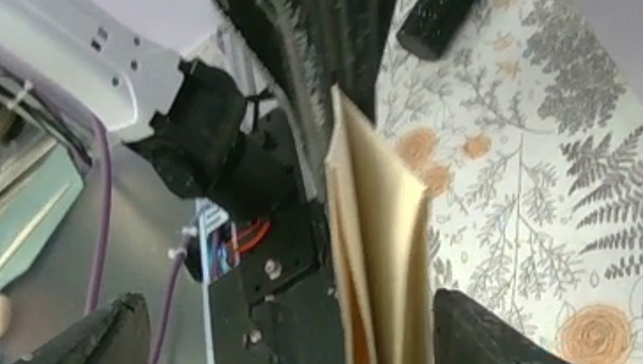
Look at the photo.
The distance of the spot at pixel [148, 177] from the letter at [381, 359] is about twenty-eight inches.
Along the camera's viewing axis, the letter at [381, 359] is five inches out.
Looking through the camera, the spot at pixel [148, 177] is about thirty-two inches away.
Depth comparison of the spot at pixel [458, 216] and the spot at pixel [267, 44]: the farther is the spot at pixel [458, 216].
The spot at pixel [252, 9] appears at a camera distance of eight inches.
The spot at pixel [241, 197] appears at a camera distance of twenty-four inches.
